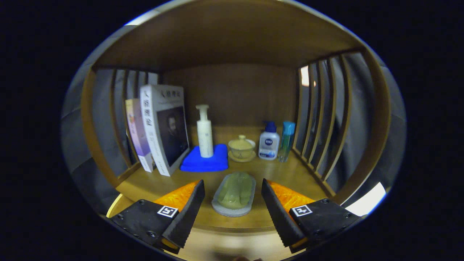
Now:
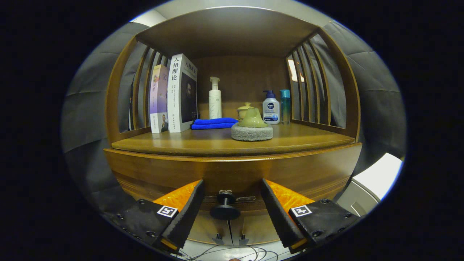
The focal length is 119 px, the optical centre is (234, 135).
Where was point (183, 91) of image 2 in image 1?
[165, 132]
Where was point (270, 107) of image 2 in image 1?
[268, 144]
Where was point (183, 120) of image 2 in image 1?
[170, 163]
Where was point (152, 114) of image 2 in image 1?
[139, 156]
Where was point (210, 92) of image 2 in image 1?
[198, 123]
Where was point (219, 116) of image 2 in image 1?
[210, 152]
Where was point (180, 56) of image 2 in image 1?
[149, 89]
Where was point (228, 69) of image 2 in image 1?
[223, 83]
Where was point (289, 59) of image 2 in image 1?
[303, 69]
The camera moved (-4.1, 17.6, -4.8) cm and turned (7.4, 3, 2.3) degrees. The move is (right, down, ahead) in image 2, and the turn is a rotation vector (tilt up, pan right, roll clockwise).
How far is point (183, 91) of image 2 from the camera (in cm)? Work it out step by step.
Match in image 1: (165, 132)
Lens distortion: too large to triangulate
Estimated depth ≈ 29.6 cm
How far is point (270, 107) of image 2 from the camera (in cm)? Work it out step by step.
Match in image 1: (268, 144)
Lens distortion: too large to triangulate
Estimated depth ≈ 38.4 cm
